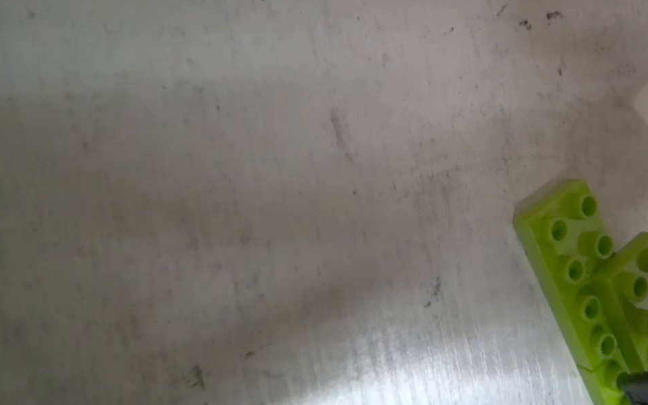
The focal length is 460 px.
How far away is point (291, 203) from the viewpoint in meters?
0.143

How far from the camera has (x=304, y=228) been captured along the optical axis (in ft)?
0.470

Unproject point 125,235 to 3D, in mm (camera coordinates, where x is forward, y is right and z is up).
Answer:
(135, -49, -8)

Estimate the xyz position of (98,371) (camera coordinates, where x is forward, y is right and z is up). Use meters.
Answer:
(0.134, -0.055, -0.041)

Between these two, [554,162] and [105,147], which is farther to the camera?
[554,162]

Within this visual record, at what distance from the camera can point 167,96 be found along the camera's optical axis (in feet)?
0.449

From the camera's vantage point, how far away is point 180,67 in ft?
0.450

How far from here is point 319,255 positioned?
0.144m

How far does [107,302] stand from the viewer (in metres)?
0.135

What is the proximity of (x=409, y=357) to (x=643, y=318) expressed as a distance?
8.9 centimetres

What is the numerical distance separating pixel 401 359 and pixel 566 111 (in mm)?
107

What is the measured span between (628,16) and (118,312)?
0.674 feet

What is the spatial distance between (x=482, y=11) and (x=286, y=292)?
0.111 m

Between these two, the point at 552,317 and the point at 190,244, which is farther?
the point at 552,317

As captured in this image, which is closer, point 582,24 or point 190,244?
point 190,244

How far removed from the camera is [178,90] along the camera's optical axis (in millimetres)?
137

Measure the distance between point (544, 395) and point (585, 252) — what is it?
0.054 m

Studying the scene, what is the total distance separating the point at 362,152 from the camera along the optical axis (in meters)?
0.146

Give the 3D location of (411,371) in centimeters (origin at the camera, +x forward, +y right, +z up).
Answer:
(15.0, 3.0, -5.3)

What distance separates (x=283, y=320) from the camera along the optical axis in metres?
0.142
